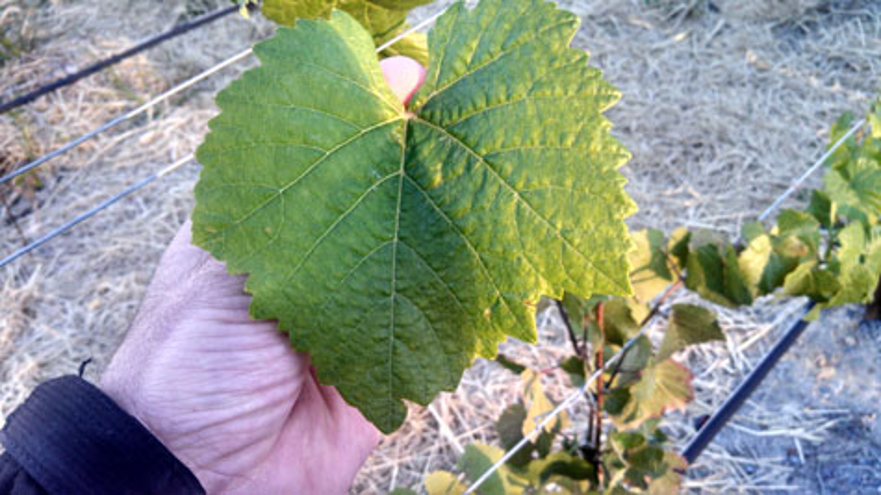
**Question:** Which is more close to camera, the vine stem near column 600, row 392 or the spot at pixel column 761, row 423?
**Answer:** The vine stem near column 600, row 392.

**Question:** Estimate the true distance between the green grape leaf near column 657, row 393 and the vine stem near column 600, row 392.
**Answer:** Roughly 11 centimeters.

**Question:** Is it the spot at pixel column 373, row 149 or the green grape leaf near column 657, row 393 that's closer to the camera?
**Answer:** The spot at pixel column 373, row 149.

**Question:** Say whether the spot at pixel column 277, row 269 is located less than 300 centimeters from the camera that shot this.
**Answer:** Yep.

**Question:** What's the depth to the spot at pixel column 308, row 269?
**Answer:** Roughly 144 centimeters.

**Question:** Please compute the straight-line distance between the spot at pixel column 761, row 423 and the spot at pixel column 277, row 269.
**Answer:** Roughly 188 centimeters.

